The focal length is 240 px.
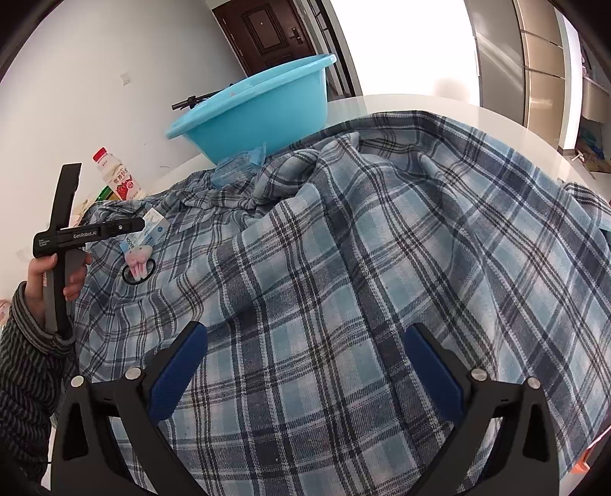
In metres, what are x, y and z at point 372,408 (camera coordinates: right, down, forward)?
(0.038, 0.086, 0.108)

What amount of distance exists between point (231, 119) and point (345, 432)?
0.321 metres

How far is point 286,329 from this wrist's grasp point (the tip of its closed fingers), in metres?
0.039

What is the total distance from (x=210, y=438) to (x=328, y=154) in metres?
0.252

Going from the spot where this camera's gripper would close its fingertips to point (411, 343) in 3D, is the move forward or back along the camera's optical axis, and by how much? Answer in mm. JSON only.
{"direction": "back", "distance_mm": 35}

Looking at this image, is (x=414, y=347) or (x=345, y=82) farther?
(x=345, y=82)

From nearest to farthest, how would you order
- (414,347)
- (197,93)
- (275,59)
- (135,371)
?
(135,371), (414,347), (197,93), (275,59)

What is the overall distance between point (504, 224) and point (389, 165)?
115 mm

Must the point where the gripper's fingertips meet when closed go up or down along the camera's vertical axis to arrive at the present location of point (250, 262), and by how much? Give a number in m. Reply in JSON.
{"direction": "up", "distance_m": 0.032}

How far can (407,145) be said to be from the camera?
229 mm

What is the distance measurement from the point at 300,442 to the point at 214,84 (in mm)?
2899

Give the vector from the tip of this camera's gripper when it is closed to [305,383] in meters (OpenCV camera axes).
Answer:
(0.000, 0.044, 0.004)

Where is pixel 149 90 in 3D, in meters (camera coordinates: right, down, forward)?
(-1.042, -1.113, 1.026)

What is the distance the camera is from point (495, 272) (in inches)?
4.71

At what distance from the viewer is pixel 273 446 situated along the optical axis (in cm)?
11.2

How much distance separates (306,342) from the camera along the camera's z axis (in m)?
0.150

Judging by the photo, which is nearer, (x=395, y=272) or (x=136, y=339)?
(x=395, y=272)

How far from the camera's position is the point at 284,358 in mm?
148

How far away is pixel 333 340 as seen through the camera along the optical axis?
14.1 cm

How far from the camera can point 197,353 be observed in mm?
92

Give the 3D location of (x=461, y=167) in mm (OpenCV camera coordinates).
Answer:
(151, -85, 177)

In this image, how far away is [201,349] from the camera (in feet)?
0.314

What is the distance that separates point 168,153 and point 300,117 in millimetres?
1365

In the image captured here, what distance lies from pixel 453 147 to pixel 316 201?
0.158 m

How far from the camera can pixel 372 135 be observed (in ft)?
0.801

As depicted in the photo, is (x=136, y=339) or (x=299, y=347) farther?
(x=136, y=339)

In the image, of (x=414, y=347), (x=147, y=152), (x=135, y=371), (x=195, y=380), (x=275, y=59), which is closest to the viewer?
(x=135, y=371)
